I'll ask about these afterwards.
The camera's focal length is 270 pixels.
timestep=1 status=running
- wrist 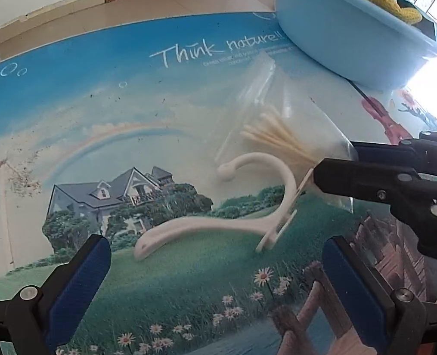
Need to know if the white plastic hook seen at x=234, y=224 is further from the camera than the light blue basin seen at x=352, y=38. No
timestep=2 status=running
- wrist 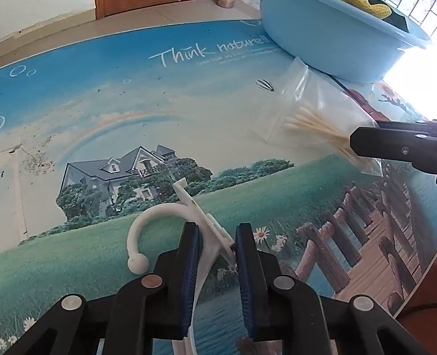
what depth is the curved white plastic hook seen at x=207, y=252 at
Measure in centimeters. I'd say 13.1 cm.
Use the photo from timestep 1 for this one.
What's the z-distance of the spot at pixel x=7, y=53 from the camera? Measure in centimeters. The depth is 90.5 cm.
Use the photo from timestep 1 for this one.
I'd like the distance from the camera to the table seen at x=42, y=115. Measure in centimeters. Around 15.6 cm.
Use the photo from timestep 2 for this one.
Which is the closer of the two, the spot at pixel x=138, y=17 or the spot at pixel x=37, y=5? The spot at pixel x=37, y=5, by the look of it.
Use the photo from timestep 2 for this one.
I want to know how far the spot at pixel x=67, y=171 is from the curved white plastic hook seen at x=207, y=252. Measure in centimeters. About 9.9 cm apart.
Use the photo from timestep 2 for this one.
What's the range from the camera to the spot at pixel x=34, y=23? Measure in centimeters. Estimated at 102.3 cm.
